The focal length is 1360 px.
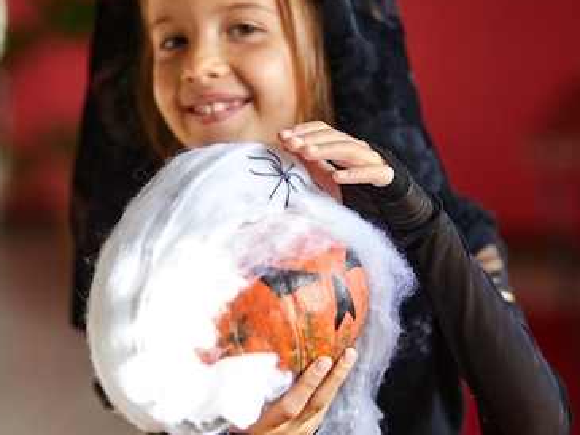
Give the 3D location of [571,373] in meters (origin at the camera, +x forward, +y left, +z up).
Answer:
(4.10, -0.85, -0.47)

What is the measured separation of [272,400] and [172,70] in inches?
14.7

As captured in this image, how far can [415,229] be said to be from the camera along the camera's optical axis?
1.21 meters

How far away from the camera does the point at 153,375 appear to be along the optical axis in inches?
42.1

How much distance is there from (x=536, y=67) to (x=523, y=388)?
145 inches

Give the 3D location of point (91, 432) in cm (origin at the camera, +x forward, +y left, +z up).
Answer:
(382, 56, -60)

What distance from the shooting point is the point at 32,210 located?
17.8 ft

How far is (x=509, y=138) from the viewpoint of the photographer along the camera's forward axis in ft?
16.2

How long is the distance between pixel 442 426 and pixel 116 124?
1.59 feet

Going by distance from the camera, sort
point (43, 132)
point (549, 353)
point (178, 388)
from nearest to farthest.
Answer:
point (178, 388) < point (549, 353) < point (43, 132)

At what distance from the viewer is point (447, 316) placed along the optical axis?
127cm

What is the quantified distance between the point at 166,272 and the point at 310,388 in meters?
0.15

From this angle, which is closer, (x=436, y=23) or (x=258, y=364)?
(x=258, y=364)

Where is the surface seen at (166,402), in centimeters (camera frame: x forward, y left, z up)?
(108, 10, -15)

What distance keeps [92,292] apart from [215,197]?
0.13 metres

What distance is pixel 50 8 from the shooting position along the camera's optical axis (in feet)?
15.5

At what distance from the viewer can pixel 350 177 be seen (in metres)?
1.14

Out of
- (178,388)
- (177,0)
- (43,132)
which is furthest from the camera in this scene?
(43,132)

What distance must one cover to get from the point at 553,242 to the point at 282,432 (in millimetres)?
3273

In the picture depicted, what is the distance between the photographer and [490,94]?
492 cm

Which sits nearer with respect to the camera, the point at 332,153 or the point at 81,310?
the point at 332,153

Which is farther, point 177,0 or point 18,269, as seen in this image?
point 18,269

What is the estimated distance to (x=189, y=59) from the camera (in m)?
1.29
